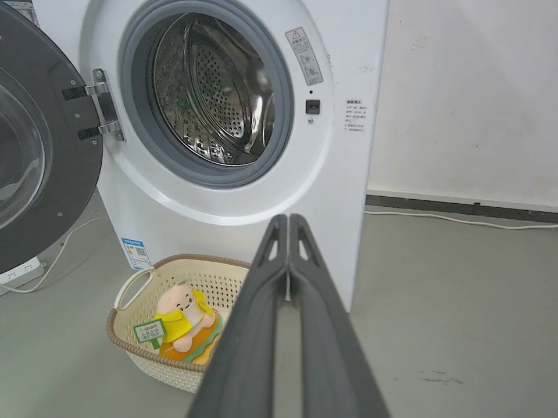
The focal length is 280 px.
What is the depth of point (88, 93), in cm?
51.9
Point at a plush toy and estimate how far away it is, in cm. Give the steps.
Pixel: (188, 317)
Opposite edges: (160, 296), (202, 352)
Span in the image = √((202 - 160)² + (352 - 296)²) = 70 px
Real span ≈ 14.0 cm
Depth = focal length × real span / span in the image = 280 × 14.0 / 70 = 56.0 cm
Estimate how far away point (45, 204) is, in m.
0.51
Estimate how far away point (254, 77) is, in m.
0.82
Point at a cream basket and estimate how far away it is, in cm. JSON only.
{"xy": [214, 274], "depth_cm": 65.4}
